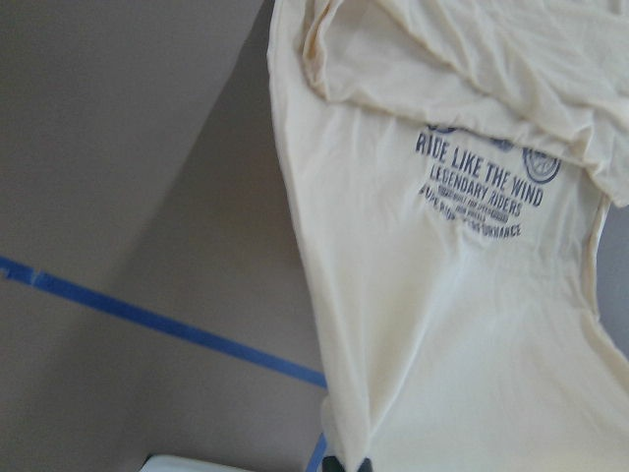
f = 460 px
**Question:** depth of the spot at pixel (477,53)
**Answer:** 34.4 cm

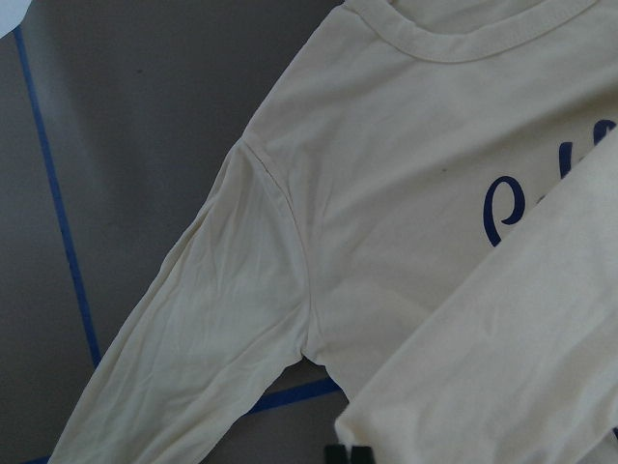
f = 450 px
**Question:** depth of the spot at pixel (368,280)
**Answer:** 29.3 cm

